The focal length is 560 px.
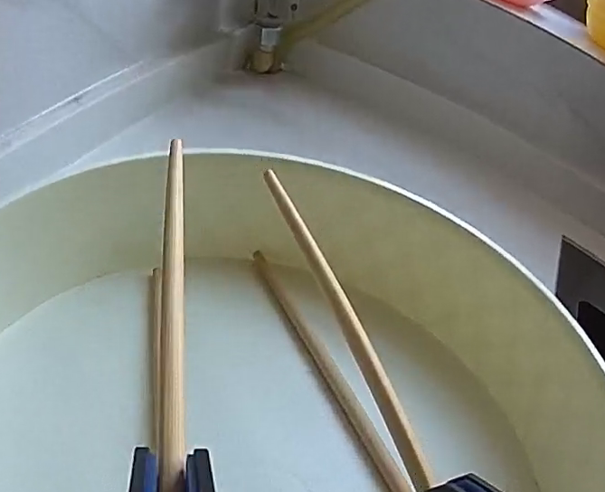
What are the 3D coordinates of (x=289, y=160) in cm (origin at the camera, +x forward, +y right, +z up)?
(25.0, -0.5, 3.9)

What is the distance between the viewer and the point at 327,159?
418 mm

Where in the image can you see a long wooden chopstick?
(174, 281)

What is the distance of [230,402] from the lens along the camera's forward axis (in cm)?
21.4

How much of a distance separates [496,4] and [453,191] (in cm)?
16.9

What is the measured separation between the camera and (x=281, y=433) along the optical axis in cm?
21.0

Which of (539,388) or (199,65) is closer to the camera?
(539,388)

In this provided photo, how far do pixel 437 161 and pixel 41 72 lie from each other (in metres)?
0.317

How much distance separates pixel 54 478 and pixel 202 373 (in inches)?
2.95

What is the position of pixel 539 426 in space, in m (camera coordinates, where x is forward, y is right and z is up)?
(0.228, 0.112, -0.076)

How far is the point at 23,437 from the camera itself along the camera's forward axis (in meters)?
0.177

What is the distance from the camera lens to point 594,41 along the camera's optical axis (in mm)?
442

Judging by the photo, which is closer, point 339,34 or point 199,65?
point 199,65

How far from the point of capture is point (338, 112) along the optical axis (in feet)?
1.587

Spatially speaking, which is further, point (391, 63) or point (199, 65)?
point (391, 63)

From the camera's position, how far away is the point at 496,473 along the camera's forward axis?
221 mm

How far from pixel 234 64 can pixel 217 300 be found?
1.031 feet

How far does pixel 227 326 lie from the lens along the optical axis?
9.53 inches
